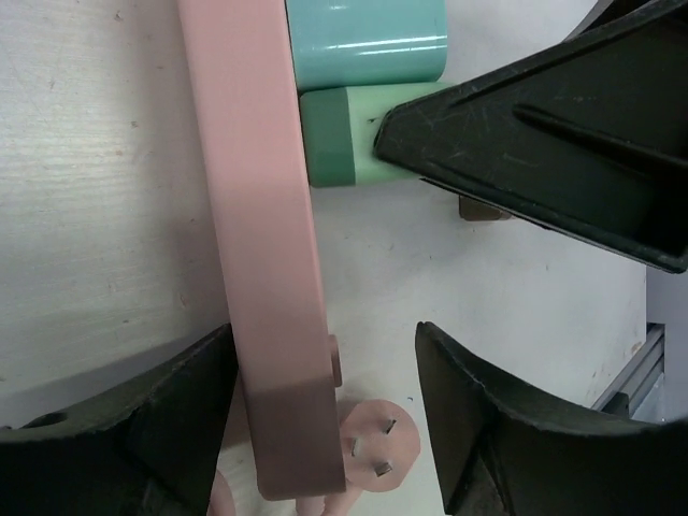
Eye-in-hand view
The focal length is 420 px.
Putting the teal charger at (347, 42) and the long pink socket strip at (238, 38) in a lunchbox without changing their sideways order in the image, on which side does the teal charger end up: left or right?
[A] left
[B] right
[B]
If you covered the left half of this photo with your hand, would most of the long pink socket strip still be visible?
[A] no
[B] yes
[A]
